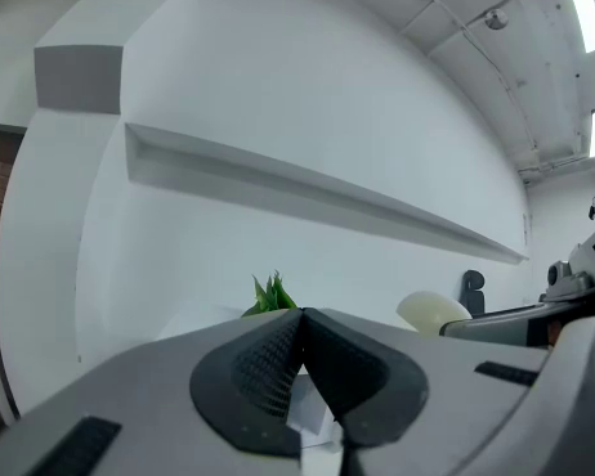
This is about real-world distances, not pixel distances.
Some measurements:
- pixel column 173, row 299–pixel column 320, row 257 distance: 58.0cm
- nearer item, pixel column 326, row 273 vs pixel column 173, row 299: Pixel column 173, row 299
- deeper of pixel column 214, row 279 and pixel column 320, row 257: Pixel column 320, row 257
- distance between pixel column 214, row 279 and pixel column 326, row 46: 119.4cm
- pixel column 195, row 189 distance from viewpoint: 64.8cm
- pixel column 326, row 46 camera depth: 70.1cm
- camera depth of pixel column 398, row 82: 89.9cm
